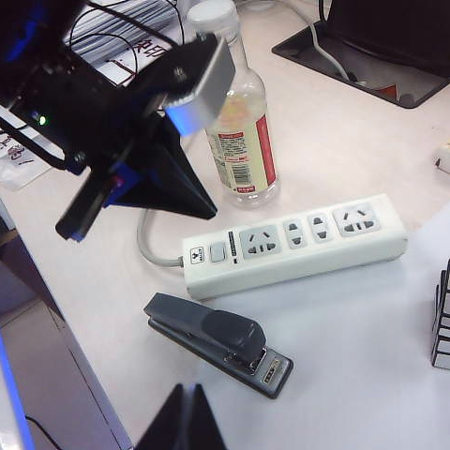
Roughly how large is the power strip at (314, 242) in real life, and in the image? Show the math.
True size ≈ 19.5 cm
Opposite edges: (184, 271), (403, 223)
Apparent size = √((403 − 184)² + (271 − 223)²) = 224 px
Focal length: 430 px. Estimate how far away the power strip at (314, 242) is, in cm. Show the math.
Distance from the camera = focal length × true size ÷ apparent size = 430 × 19.5 ÷ 224 = 37.4 cm
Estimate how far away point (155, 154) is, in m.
0.287
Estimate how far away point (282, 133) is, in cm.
53.9
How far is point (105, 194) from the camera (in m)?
0.270
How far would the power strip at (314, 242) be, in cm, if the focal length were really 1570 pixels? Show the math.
Distance from the camera = focal length × true size ÷ apparent size = 1570 × 19.5 ÷ 224 = 136.7 cm
